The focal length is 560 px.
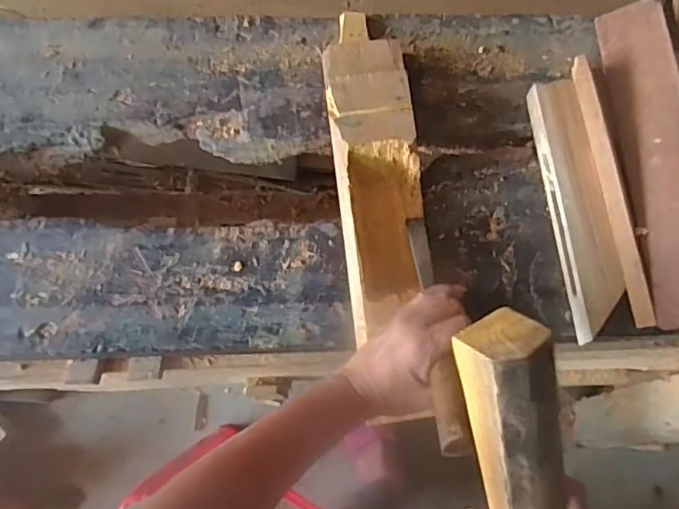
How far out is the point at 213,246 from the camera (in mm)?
615

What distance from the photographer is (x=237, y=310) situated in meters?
0.597

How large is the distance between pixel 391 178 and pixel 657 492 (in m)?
0.986

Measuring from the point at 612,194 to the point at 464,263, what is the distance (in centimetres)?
16.7

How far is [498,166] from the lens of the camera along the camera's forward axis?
0.617 m

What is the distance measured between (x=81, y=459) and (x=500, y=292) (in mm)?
1046

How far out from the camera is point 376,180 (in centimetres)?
59.5

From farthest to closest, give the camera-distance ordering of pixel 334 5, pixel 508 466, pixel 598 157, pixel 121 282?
pixel 334 5
pixel 121 282
pixel 598 157
pixel 508 466

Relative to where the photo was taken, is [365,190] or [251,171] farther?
[251,171]

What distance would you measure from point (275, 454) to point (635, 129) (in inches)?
19.06

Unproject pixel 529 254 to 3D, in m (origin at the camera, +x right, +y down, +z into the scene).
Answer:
(0.208, -0.002, 0.589)

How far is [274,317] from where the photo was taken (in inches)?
23.22

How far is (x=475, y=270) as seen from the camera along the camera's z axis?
0.586 m

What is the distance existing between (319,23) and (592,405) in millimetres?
940

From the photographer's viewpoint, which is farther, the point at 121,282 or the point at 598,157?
the point at 121,282

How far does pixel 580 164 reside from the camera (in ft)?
1.863

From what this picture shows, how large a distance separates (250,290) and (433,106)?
0.958ft

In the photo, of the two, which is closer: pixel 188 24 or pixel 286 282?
pixel 286 282

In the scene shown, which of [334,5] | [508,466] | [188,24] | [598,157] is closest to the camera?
[508,466]

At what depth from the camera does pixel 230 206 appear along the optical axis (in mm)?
825

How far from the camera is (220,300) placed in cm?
60.0

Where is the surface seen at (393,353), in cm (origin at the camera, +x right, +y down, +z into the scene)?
(4.6, 7.8, 45.5)

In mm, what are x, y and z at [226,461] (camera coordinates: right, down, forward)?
(-73, 138, 394)
